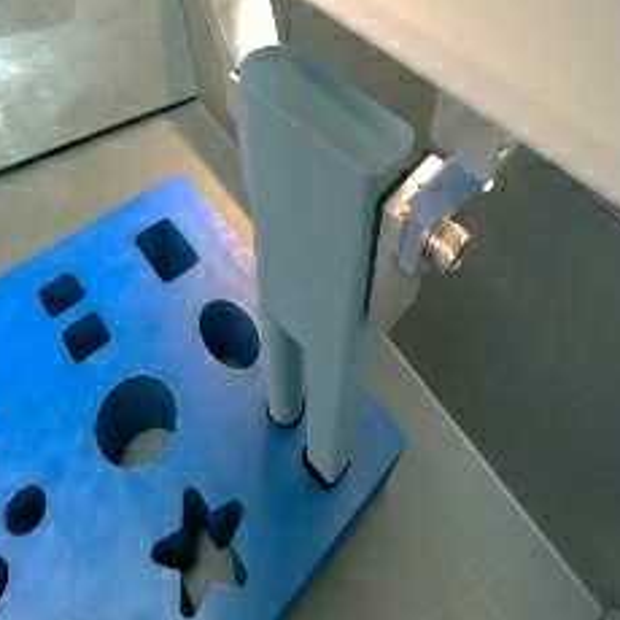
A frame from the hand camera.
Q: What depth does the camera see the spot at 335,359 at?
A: Looks like 15.1 cm.
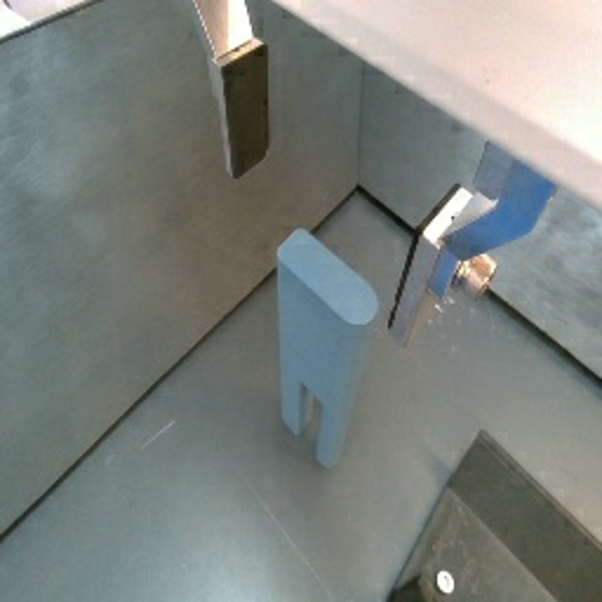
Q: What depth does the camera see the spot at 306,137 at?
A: Looks like 37.6 cm.
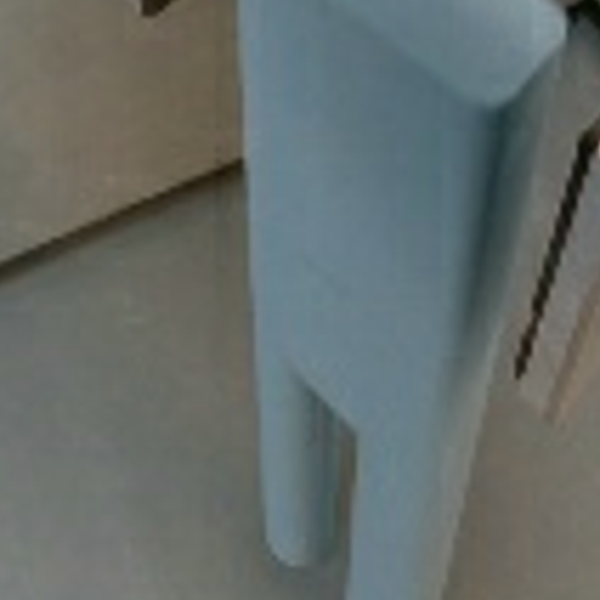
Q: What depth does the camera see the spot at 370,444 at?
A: Looks like 17.5 cm.
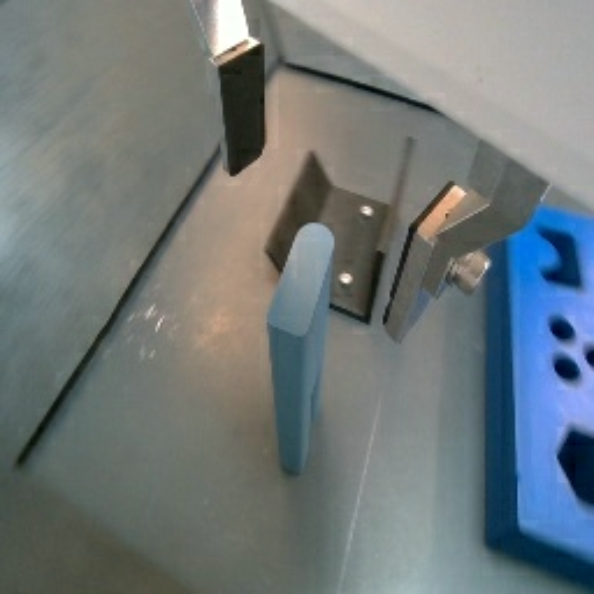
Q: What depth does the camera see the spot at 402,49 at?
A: Looks like 7.3 cm.
